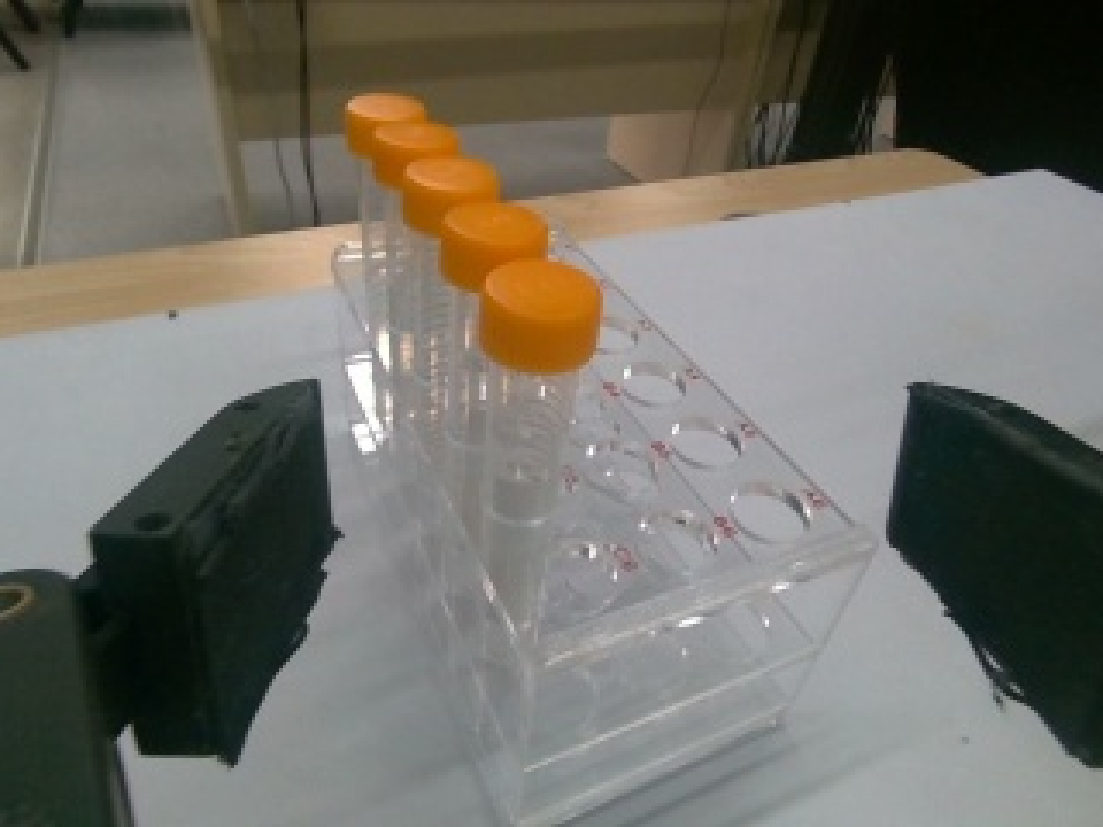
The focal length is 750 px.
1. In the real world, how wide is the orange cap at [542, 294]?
Something like 2 cm.
